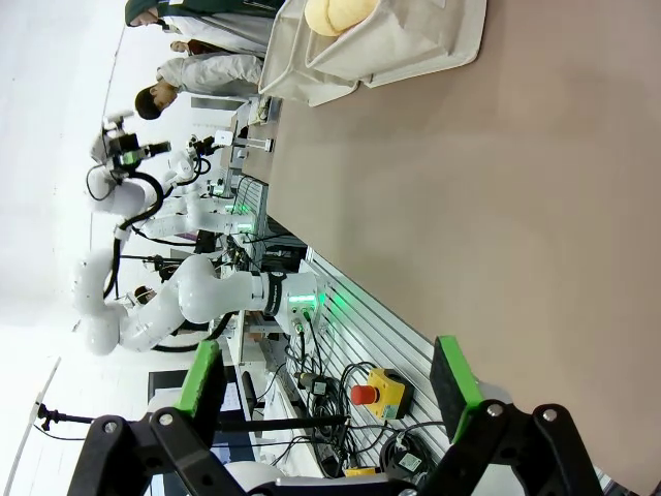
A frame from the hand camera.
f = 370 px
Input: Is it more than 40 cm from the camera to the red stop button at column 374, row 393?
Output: yes
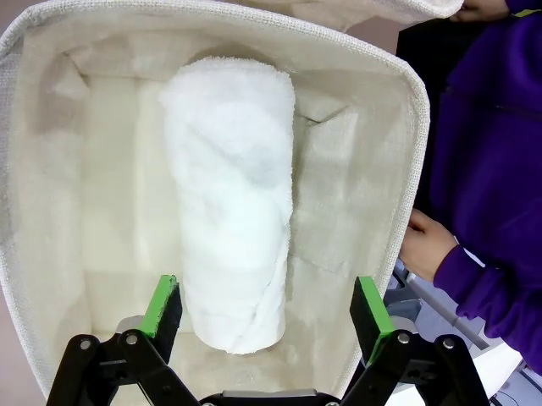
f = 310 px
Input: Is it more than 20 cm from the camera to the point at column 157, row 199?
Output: yes
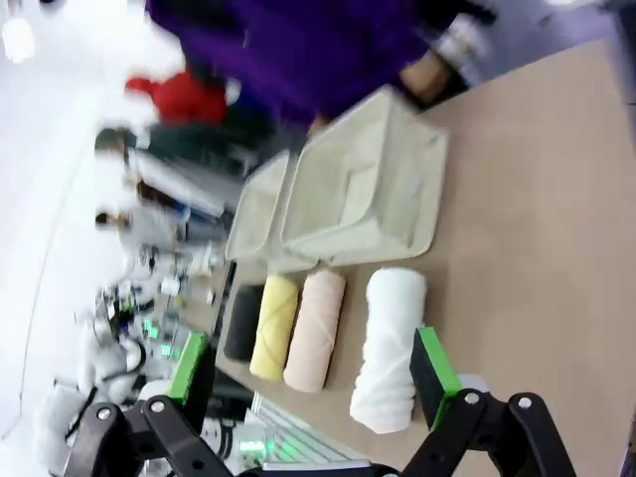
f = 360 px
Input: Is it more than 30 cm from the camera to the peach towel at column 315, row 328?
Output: yes
